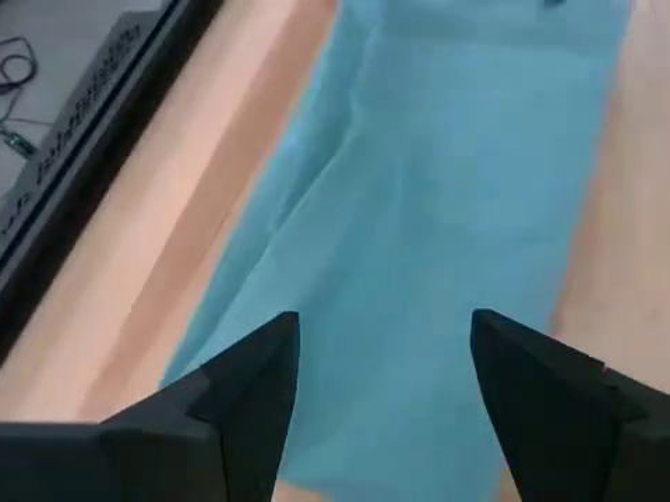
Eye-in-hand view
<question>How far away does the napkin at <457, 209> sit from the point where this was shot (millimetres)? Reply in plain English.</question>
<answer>In camera coordinates, the napkin at <457, 209> has a depth of 188 millimeters.</answer>
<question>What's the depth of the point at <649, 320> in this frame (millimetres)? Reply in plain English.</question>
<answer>Looking through the camera, the point at <649, 320> is about 152 millimeters away.</answer>
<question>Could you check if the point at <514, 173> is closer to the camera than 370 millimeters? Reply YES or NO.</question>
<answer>YES.</answer>
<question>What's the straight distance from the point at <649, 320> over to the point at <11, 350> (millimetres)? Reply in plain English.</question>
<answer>The actual distance between the point at <649, 320> and the point at <11, 350> is close to 269 millimeters.</answer>
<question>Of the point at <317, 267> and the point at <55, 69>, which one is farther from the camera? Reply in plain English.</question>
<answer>Measured from the camera, the farther of the point at <55, 69> and the point at <317, 267> is the point at <55, 69>.</answer>
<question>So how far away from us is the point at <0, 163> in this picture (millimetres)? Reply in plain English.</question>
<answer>Seen from the camera, the point at <0, 163> lies at a depth of 1646 millimeters.</answer>
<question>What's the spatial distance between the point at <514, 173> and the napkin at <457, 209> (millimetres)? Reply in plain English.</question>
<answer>A straight line from the point at <514, 173> to the napkin at <457, 209> would be 29 millimeters long.</answer>
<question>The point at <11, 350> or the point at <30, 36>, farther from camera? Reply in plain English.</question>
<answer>Measured from the camera, the farther of the point at <11, 350> and the point at <30, 36> is the point at <30, 36>.</answer>
